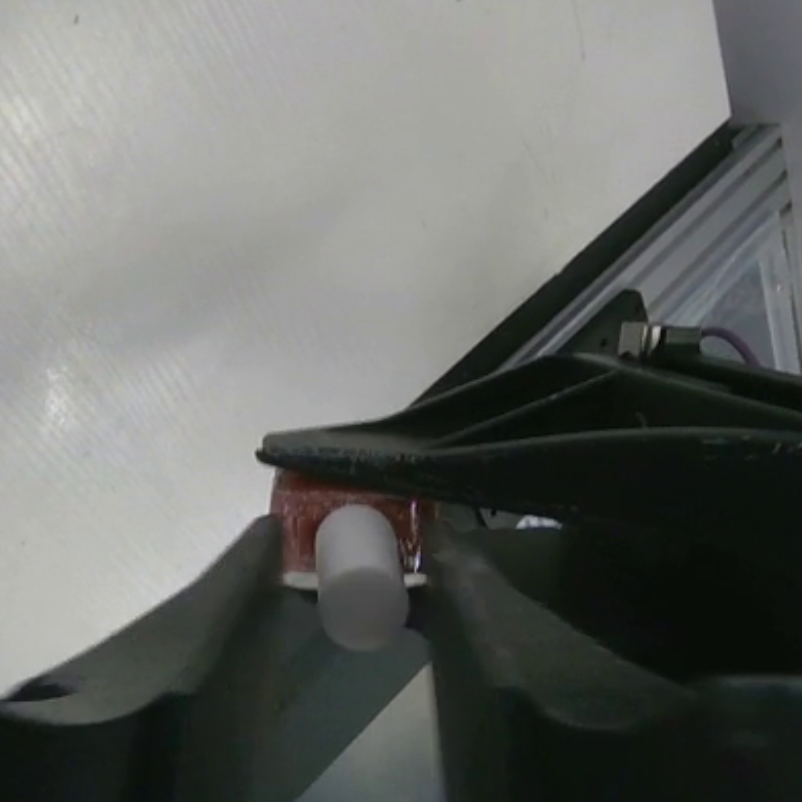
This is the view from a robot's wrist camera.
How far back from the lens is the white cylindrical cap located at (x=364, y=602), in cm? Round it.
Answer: The camera is 14 centimetres from the white cylindrical cap located at (x=364, y=602).
